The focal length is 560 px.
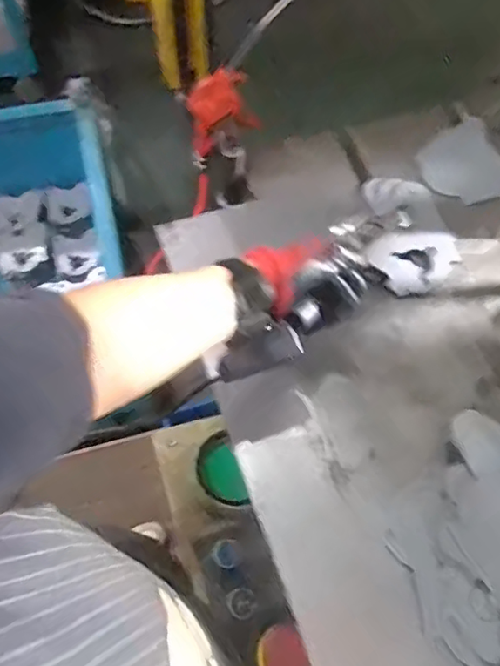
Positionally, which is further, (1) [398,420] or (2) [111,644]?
(1) [398,420]

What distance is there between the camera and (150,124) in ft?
6.23

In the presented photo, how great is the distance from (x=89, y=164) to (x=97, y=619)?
1.53 metres

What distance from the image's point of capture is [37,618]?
0.21 meters

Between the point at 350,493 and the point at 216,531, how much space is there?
154 mm

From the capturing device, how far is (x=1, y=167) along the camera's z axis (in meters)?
1.54

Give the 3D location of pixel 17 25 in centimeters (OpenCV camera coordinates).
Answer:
(-72.4, -95.6, 181.8)

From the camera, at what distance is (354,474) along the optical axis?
1.811ft

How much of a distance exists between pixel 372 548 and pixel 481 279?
33.0 cm

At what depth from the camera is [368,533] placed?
522 millimetres

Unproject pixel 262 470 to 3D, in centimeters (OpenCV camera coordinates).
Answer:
(1.3, 13.9, 55.7)

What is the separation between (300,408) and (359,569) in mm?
165

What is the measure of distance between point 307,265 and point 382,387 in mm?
177

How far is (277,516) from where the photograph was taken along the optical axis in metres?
0.54

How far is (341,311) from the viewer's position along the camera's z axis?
20.68 inches

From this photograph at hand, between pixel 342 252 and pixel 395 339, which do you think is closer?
pixel 342 252

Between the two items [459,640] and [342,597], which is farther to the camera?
[342,597]

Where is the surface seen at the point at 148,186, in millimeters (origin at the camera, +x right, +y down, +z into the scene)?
(-356, -511, 2012)

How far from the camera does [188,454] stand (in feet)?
2.06

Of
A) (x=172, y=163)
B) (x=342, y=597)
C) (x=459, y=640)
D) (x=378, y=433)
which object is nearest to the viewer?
(x=459, y=640)

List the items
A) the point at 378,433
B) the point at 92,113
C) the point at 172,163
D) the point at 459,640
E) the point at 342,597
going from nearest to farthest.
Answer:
the point at 459,640 → the point at 342,597 → the point at 378,433 → the point at 92,113 → the point at 172,163

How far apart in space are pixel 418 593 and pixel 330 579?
0.261ft

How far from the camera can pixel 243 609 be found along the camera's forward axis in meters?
0.56
